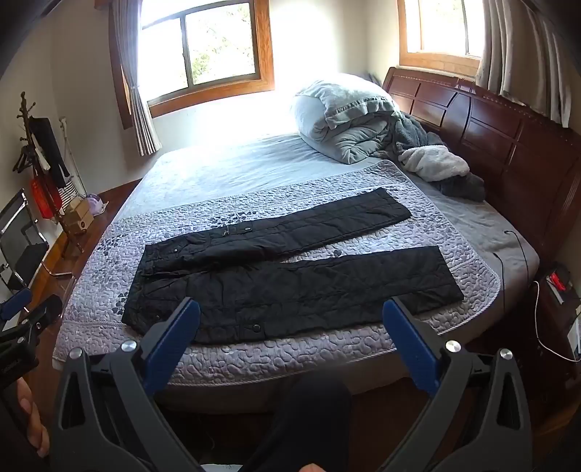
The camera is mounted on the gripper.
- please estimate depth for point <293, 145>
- 1401 mm
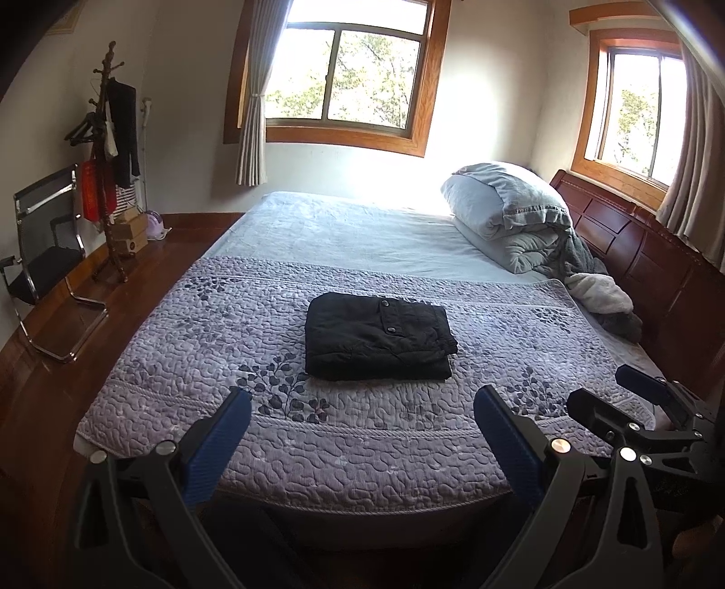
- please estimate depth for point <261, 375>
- 524 mm
